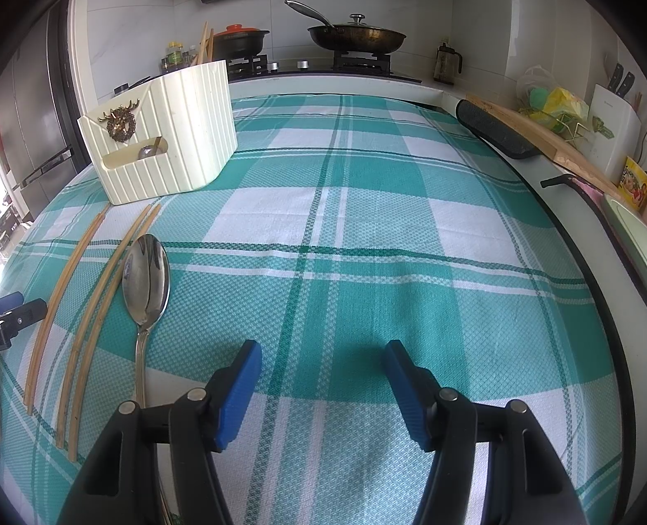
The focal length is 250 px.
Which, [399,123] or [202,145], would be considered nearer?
[202,145]

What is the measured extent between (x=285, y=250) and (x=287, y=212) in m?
0.04

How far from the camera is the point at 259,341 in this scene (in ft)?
0.40

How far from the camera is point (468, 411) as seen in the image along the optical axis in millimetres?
59

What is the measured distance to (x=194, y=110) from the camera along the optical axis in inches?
6.86

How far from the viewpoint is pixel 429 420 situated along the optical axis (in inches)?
2.42

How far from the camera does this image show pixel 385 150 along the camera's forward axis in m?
0.28

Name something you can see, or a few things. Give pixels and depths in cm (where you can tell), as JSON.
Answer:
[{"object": "dark mat", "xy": [495, 129], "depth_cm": 28.8}, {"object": "steel spoon", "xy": [145, 276], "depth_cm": 13.0}, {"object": "cutting board", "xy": [544, 132]}, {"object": "frying pan", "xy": [355, 34]}]

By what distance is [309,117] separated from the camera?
15.08 inches

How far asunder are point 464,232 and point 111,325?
270 millimetres

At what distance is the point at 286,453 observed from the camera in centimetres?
8.5

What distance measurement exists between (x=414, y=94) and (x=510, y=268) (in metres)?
0.54

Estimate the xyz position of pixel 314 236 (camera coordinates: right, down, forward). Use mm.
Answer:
(-6, -18, 176)

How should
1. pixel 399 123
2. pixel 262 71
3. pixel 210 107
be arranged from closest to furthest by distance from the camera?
pixel 210 107
pixel 399 123
pixel 262 71

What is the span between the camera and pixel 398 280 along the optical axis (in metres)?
0.15

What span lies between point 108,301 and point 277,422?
0.15m

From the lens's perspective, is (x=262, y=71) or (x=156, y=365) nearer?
(x=156, y=365)

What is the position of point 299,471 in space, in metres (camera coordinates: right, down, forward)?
(-0.010, 0.088, 0.079)
